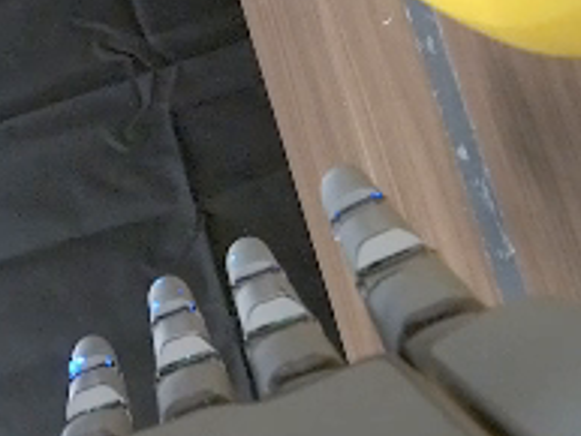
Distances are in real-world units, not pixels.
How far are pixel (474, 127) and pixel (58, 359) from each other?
roughly 14.4in
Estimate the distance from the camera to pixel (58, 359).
roughly 19.6in
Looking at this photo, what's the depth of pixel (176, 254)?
roughly 20.7in
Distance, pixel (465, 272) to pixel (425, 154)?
roughly 1.7in
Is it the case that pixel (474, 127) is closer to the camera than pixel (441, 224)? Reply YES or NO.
YES
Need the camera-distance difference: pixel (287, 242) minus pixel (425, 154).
roughly 10.0in
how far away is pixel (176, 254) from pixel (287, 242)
roughly 3.4in
